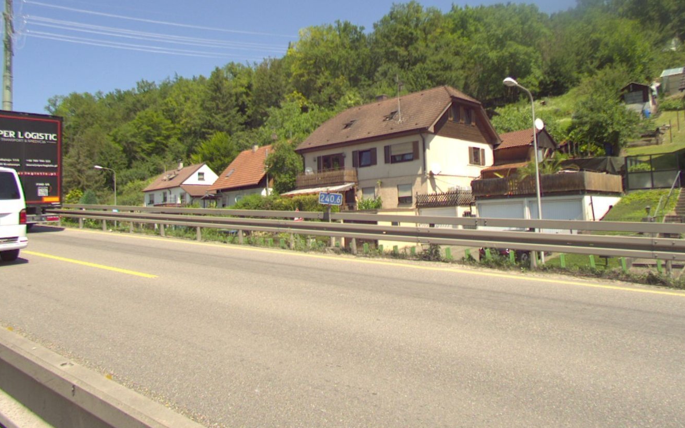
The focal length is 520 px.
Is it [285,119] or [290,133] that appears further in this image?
[285,119]

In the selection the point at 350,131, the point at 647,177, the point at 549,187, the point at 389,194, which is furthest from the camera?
the point at 350,131

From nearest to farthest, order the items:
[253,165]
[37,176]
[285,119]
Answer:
[37,176] → [253,165] → [285,119]

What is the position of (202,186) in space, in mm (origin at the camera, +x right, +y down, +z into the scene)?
(-17634, -3453, 64775)

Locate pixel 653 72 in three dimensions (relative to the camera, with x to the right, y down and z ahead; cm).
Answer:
(3353, -1487, 5587)

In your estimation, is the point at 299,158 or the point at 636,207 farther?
the point at 299,158

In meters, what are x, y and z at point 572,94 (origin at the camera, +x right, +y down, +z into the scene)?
(29.78, -15.14, 67.12)

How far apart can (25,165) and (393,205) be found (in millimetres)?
27997

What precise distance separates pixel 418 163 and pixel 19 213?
2768cm

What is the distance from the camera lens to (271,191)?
48987mm

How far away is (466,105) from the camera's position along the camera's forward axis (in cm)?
3658

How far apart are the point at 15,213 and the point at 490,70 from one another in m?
69.2

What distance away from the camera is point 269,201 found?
42.7 meters

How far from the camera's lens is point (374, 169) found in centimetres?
3674

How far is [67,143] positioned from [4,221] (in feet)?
30.3

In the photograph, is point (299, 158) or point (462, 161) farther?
point (299, 158)

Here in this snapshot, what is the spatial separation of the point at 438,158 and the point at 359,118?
368 inches

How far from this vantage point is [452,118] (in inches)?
1421

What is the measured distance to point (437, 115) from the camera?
3407cm

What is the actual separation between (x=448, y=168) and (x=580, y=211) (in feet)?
35.3

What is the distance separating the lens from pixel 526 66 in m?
67.2

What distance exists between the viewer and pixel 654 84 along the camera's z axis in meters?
59.3

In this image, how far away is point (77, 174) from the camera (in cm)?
1712
